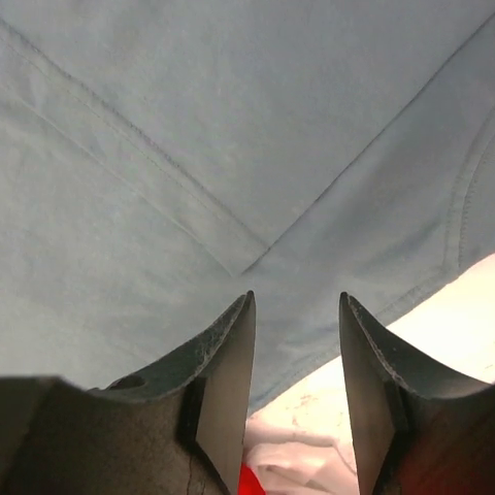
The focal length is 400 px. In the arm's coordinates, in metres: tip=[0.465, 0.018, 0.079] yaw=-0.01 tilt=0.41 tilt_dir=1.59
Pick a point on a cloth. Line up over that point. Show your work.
Cloth: pixel (180, 155)
Going straight down, the gripper lands at: (298, 232)
Offset right in the picture ≈ -0.055 m
Offset up in the picture ≈ 0.040 m
Picture right, in the arm's axes = (cos(yaw), sin(yaw)) = (cos(-0.01), sin(-0.01)) = (1.000, -0.010)
Picture up, in the arm's axes = (-sin(yaw), cos(yaw)) = (0.010, 1.000)
Move = offset right × picture right + offset up × picture up = -0.055 × (1.000, -0.010) + 0.040 × (0.010, 1.000) = (-0.055, 0.041) m
Goal = tip + move = (0.465, 0.018) + (-0.055, 0.041) = (0.410, 0.059) m
Distance to move = √((-0.055)² + 0.041²) = 0.069 m
Lined up before the move (within 0.02 m)? 0.069 ≥ 0.02, so no
